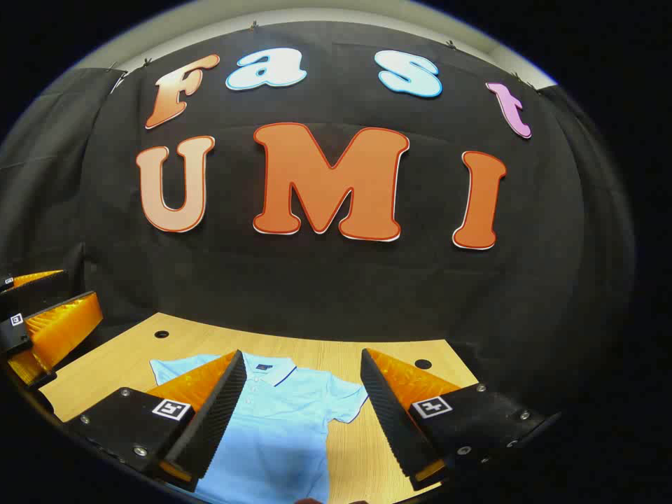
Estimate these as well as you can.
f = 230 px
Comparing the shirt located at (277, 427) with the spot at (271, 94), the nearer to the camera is the shirt located at (277, 427).
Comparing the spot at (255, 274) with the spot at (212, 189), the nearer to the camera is the spot at (212, 189).
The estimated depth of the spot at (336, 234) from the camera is 538 mm.
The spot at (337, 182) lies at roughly 499 mm from the camera.
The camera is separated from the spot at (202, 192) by 493 mm.
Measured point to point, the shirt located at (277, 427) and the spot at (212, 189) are 629 mm apart.
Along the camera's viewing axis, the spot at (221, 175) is 486 mm out.
